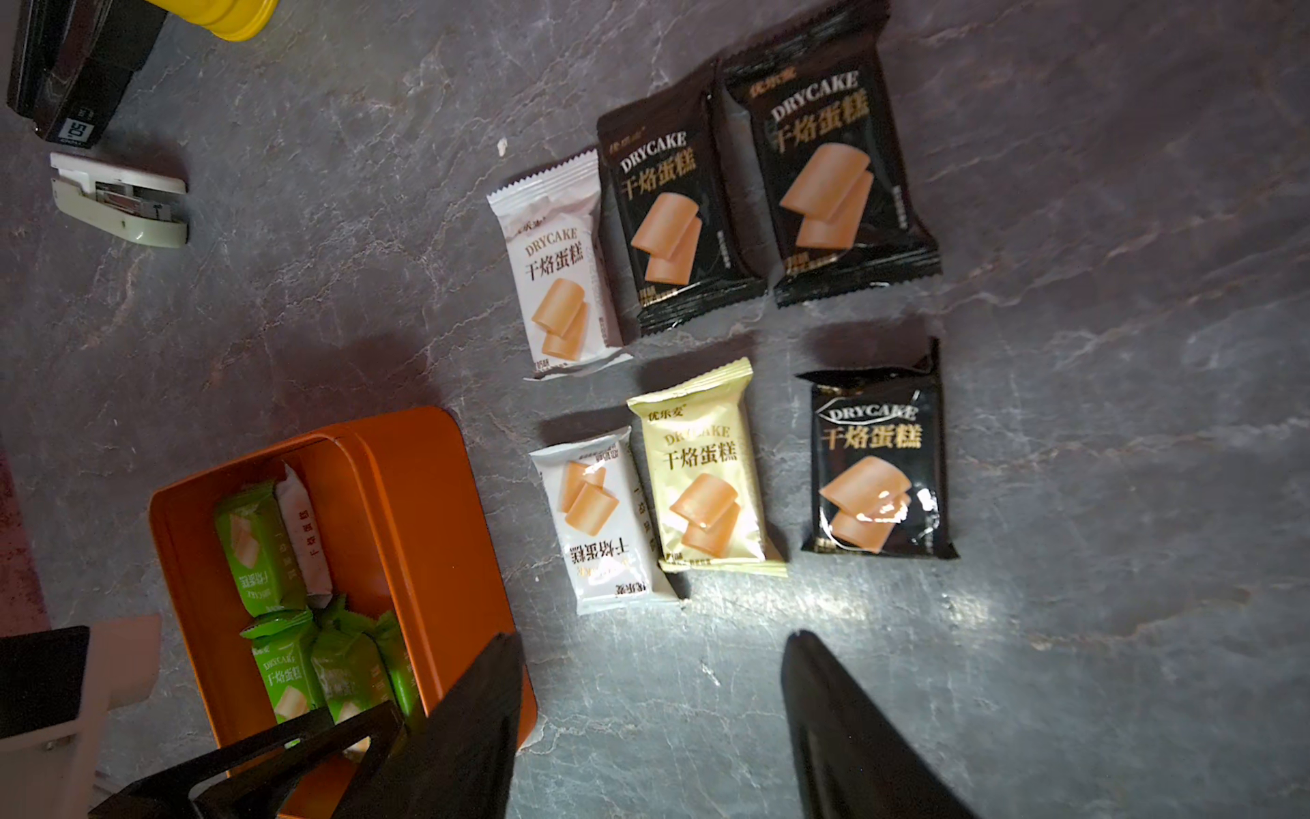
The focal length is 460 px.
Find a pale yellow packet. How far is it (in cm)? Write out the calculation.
Pixel: (693, 416)
Edge pixels: (688, 381), (721, 569)
Size in pixels = √((721 − 688)² + (569 − 381)²) = 191 px
True size ≈ 7.5 cm
Depth = focal length × true size ÷ size in pixels = 460 × 7.5 ÷ 191 = 18.1 cm
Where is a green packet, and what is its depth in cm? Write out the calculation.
Pixel: (248, 519)
Edge pixels: (241, 492), (276, 610)
Size in pixels = √((276 − 241)² + (610 − 492)²) = 123 px
True size ≈ 7.1 cm
Depth = focal length × true size ÷ size in pixels = 460 × 7.1 ÷ 123 = 26.6 cm
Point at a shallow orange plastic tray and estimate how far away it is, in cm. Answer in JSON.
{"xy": [384, 470], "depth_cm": 21.4}
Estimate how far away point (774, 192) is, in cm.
16.5
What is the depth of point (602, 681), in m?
0.241
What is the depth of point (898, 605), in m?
0.184
